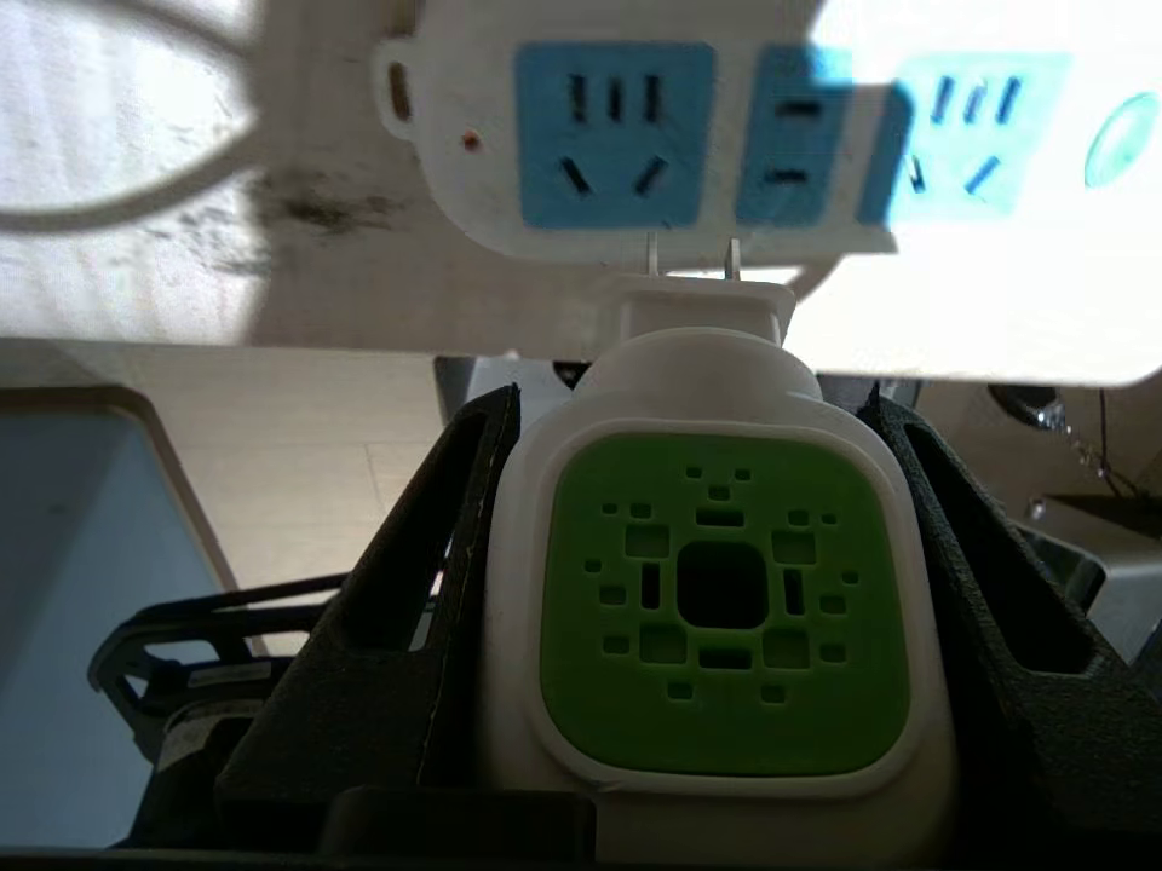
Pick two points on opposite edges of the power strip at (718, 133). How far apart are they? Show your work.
Actual size ≈ 13.7 cm
Edges: (395, 133), (1053, 133)
Size in the image = 1053 - 395 = 658 px
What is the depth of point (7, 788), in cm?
96.8
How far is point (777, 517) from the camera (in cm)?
8.6
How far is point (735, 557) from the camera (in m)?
0.085
